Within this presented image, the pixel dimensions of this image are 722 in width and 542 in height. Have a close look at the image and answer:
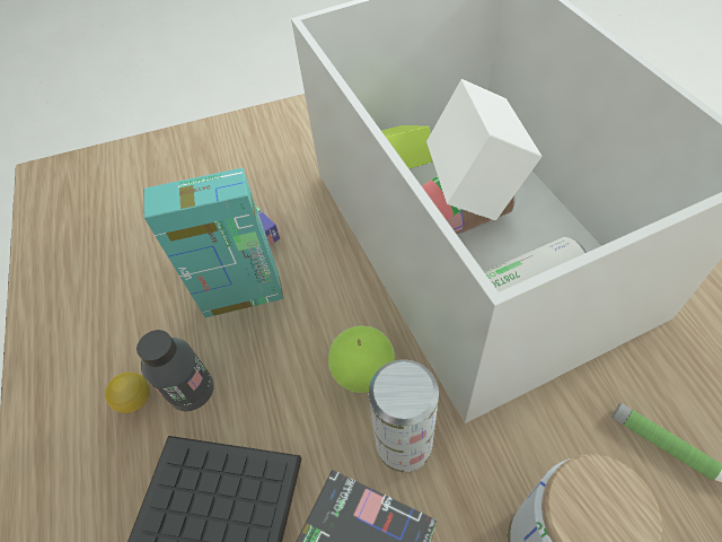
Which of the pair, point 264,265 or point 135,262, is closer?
point 264,265

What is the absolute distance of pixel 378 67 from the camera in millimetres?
626

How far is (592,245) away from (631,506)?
36.0cm

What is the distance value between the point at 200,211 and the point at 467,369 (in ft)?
0.880

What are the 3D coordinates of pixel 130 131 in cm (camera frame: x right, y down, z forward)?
(-81.1, -49.1, 193.4)

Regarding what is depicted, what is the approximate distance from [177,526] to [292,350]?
0.193 m

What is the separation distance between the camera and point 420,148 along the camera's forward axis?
0.640m

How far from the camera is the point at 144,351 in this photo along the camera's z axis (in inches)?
18.80

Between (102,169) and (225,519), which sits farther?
(102,169)

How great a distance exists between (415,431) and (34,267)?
0.525 metres

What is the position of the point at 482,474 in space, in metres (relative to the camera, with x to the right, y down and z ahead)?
(0.112, 0.187, 0.491)

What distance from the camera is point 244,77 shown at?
2077mm

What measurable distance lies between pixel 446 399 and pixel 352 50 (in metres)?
0.388

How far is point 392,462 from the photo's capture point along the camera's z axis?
0.476m

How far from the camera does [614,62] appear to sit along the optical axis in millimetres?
501

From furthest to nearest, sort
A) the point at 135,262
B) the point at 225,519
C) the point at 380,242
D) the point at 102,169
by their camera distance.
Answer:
1. the point at 102,169
2. the point at 135,262
3. the point at 380,242
4. the point at 225,519

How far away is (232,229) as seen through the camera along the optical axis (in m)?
0.507

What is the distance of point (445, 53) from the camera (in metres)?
0.651

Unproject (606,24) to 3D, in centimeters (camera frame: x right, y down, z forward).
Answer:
(99.2, -99.7, 213.5)

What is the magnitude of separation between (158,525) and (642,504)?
0.385 meters

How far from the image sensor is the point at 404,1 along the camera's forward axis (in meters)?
0.577

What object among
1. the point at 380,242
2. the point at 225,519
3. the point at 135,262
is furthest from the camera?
the point at 135,262
